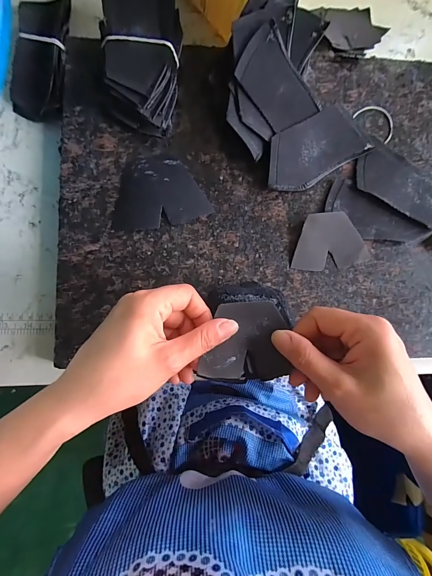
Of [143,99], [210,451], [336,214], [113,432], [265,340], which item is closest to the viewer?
[265,340]

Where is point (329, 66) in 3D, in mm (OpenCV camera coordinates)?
(135, -263, 348)

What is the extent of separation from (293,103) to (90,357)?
320 mm

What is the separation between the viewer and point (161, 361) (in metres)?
0.210

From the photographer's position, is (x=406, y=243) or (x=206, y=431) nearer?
(x=406, y=243)

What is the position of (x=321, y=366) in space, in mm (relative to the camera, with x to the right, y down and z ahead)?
(78, 58, 218)

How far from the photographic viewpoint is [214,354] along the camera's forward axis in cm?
24.4

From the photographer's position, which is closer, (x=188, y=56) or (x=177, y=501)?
(x=177, y=501)

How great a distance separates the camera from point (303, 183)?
32.9 centimetres

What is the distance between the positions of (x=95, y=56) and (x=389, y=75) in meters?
0.341

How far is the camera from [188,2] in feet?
1.180

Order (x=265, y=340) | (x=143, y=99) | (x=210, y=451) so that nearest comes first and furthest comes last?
(x=265, y=340)
(x=143, y=99)
(x=210, y=451)

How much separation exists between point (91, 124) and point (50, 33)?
0.107m

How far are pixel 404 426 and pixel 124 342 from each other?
0.657ft

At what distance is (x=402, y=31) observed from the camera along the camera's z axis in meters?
0.390

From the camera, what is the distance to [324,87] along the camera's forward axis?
1.136 ft

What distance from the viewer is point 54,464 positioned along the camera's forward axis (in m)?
1.011

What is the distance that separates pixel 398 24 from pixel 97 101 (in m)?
0.406

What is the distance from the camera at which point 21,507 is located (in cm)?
92.9

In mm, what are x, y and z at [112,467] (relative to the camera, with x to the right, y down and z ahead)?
(-136, 235, 385)

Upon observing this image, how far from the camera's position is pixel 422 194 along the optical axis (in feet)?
1.115

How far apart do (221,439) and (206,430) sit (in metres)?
0.023
